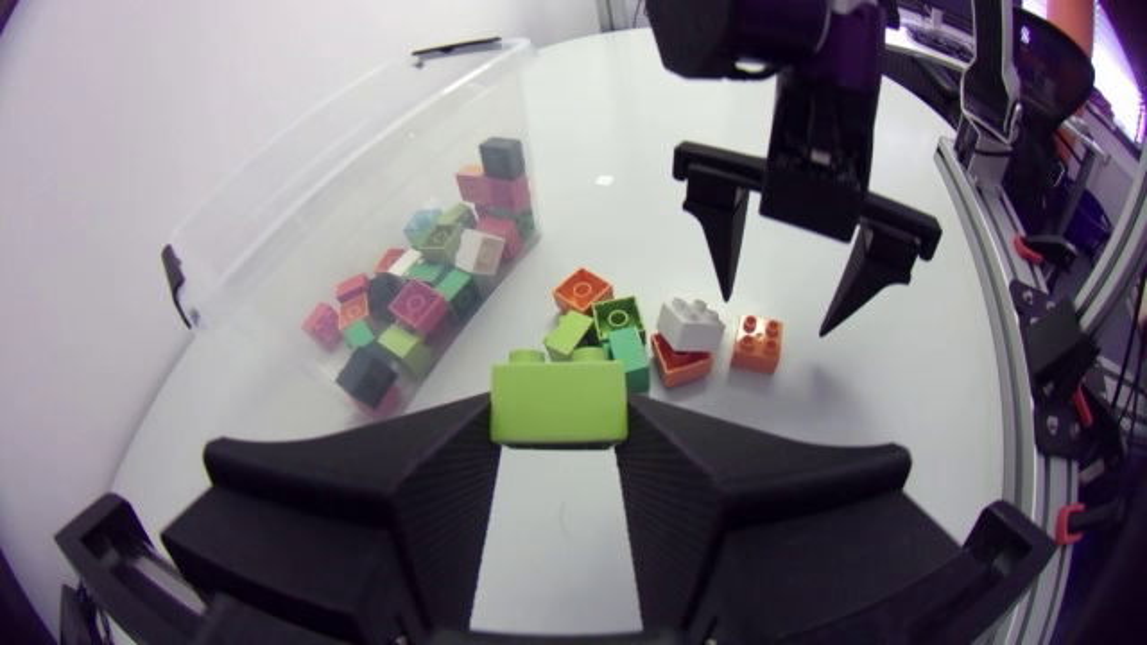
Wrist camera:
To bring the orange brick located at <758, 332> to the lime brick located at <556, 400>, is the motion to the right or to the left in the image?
left

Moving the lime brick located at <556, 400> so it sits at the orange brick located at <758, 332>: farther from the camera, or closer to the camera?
farther

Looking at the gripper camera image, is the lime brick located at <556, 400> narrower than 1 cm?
no

